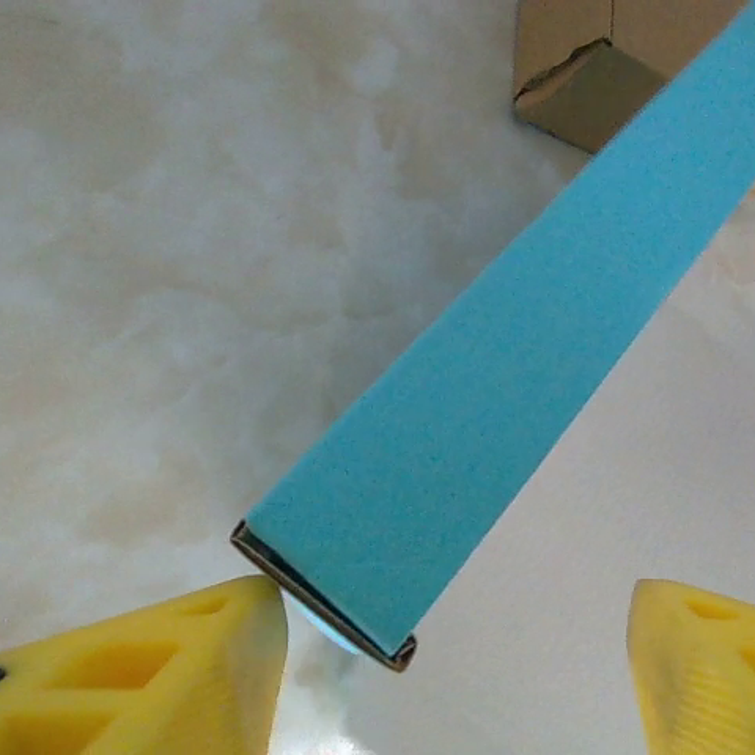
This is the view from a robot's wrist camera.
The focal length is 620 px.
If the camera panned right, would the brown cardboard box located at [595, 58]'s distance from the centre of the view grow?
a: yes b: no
b
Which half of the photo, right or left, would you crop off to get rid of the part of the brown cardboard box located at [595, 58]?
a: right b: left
a
